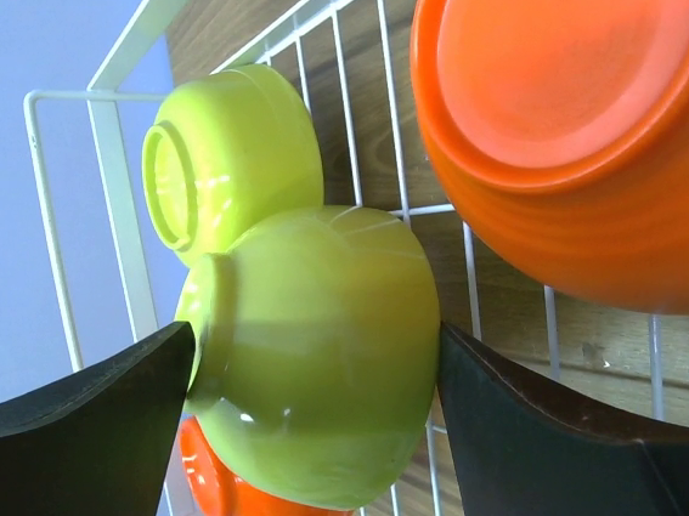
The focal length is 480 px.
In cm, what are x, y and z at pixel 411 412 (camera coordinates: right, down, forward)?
(1.9, 4.3, 13.1)

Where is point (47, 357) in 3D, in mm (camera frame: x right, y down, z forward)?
(-272, 91, 422)

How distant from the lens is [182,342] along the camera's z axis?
0.139 meters

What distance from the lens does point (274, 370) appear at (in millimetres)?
121

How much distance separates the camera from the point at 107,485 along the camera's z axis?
92 millimetres

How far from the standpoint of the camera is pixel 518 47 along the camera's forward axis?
0.250 ft

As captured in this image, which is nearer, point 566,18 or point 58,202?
point 566,18

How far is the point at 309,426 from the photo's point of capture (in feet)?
0.399

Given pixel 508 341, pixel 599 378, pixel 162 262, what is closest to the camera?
pixel 599 378

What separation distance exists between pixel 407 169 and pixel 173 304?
0.338 m

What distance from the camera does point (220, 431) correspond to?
0.129 m

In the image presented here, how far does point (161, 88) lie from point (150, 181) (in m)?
0.281

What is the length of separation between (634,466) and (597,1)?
0.060m

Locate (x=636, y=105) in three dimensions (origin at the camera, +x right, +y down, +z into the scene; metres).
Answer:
(0.039, -0.021, 0.065)

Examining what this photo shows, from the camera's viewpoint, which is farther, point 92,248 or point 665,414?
point 92,248

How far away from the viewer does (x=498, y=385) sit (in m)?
0.093

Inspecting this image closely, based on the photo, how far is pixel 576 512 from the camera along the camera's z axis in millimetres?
63

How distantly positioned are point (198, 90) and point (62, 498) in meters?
0.174

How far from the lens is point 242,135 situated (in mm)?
197

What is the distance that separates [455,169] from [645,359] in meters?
0.117

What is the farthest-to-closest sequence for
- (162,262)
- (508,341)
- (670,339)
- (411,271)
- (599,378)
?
(162,262), (508,341), (599,378), (670,339), (411,271)

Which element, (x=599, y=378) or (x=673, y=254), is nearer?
(x=673, y=254)

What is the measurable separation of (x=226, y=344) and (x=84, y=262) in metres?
0.379
